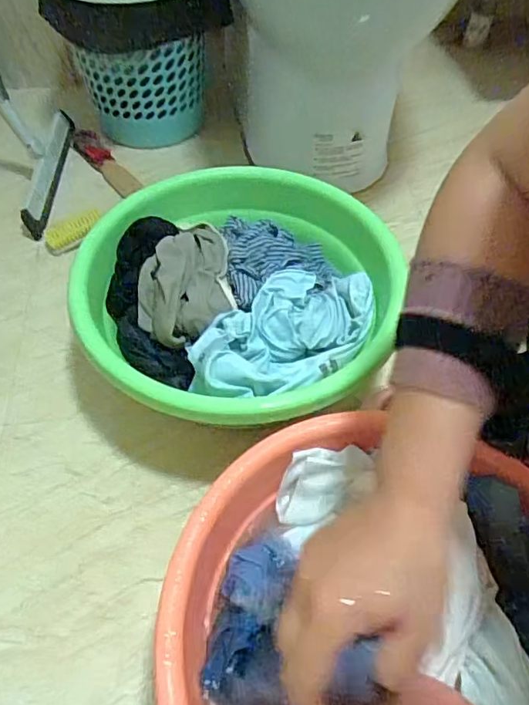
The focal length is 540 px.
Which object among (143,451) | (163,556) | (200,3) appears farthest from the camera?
(200,3)

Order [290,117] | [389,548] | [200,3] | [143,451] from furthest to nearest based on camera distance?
[290,117] → [200,3] → [143,451] → [389,548]

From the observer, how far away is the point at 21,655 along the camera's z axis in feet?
1.605

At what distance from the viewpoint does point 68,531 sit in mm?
552

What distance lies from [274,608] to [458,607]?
13.6cm

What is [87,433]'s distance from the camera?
0.613 meters

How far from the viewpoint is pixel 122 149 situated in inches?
35.88

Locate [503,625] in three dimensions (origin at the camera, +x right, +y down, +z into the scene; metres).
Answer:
(0.173, 0.198, 0.413)

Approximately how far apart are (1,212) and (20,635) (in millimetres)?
596

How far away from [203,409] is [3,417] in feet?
0.917

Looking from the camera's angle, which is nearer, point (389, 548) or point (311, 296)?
point (389, 548)

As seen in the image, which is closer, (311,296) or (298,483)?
(298,483)

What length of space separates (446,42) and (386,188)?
37.4 cm

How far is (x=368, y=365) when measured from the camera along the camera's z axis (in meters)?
0.526

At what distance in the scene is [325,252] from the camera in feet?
2.317

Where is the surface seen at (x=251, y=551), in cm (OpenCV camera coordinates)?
(-1.1, 16.7, 47.0)

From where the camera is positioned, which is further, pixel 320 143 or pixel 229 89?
pixel 229 89

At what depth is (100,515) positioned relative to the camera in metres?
0.562

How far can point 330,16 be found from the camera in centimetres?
61.7

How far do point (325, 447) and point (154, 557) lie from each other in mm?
203

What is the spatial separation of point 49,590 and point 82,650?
0.206ft

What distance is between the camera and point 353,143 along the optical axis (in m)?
0.794

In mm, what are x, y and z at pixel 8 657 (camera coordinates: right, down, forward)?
(-224, 266, 487)
